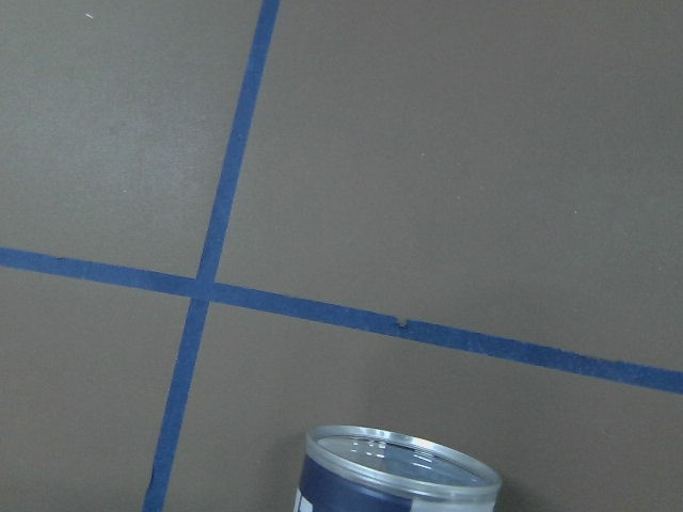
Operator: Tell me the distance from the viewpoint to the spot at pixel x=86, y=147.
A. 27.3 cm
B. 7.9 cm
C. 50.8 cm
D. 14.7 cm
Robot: A. 27.3 cm
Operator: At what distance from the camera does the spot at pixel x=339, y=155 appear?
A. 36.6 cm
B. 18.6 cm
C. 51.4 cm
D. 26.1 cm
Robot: D. 26.1 cm
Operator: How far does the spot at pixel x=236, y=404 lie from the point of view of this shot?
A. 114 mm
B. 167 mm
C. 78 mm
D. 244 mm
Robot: D. 244 mm
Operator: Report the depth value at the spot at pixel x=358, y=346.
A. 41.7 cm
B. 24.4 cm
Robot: B. 24.4 cm
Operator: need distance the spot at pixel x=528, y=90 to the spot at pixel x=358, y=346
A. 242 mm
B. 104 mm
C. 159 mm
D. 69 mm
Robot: C. 159 mm
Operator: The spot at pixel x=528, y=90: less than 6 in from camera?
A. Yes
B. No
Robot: B. No
